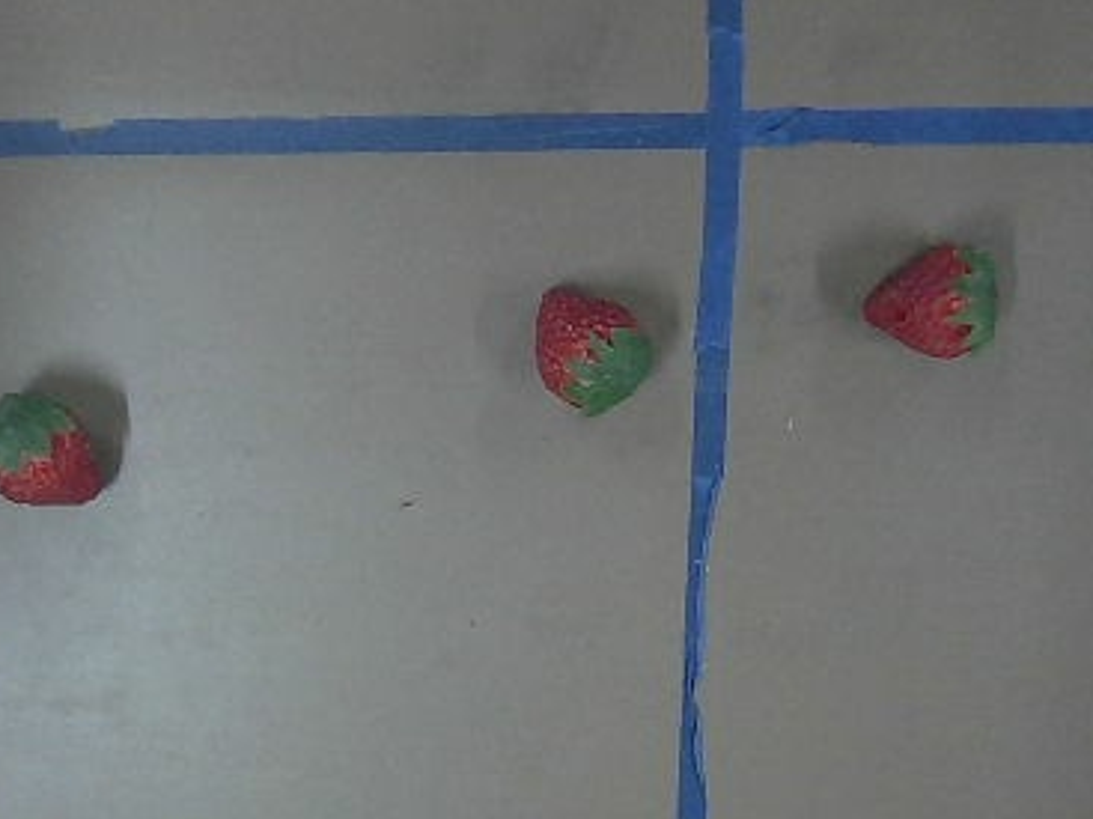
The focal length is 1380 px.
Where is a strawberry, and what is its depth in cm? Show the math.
Location: (933, 302)
Edge pixels: (865, 302), (996, 302)
Span in the image = 996 - 865 = 131 px
Physical span ≈ 3.6 cm
Depth = focal length · physical span / span in the image = 1380 · 3.6 / 131 = 37.9 cm
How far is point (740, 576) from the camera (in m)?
0.435
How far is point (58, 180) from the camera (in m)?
0.402
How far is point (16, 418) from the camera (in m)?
0.397
